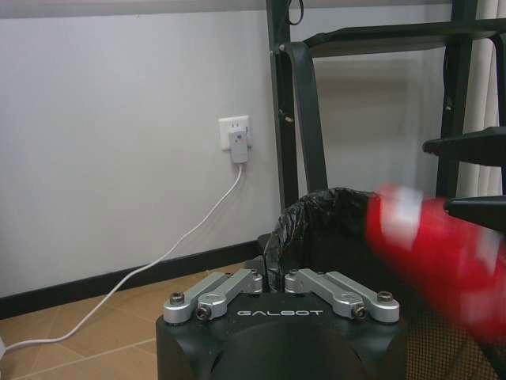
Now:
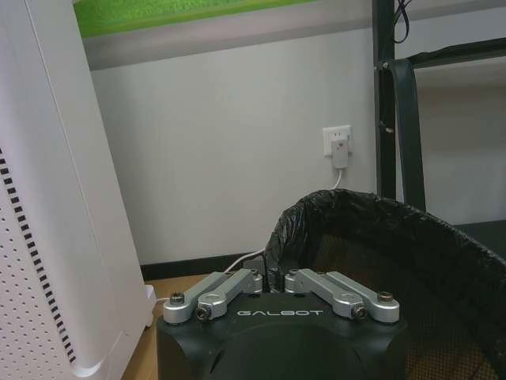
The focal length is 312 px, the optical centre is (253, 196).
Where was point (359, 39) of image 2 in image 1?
[252, 20]
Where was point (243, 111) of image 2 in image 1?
[120, 95]
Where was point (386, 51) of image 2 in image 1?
[281, 33]
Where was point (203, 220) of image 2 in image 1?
[77, 233]
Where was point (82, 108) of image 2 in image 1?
out of view
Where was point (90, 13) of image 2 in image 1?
out of view
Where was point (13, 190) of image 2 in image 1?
out of view
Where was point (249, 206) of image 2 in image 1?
[136, 211]
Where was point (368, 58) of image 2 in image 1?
[263, 43]
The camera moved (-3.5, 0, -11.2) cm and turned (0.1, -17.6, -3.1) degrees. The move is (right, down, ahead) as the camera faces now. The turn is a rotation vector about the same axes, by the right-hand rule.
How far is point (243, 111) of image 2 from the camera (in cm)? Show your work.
Match in image 1: (120, 95)
Lens distortion: small
With the camera's turn undone = (120, 95) rotated by (-0.1, 17.6, 3.1) degrees = (228, 99)
Shift in x = 228 - 243 = -15 px
Pixels from centre = 228 - 253 = -25 px
Depth = (focal length · move right - pixels from centre · move ahead) / shift = (312 · (-3.5) - (-25) · (-11.2)) / (-15) = (-1092 - 280) / (-15) = -1372 / (-15) = 91.5 cm
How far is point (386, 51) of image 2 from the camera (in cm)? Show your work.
Match in image 1: (281, 33)
Lens distortion: small
With the camera's turn undone = (281, 33) rotated by (-0.1, 17.6, 3.1) degrees = (394, 25)
Shift in y = 25 - 51 = -26 px
Pixels from centre = 25 - 196 = -171 px
Depth = (focal length · move down - pixels from centre · move ahead) / shift = (312 · 0 - (-171) · (-11.2)) / (-26) = (0 - 1915.2) / (-26) = -1915.2 / (-26) = 73.7 cm
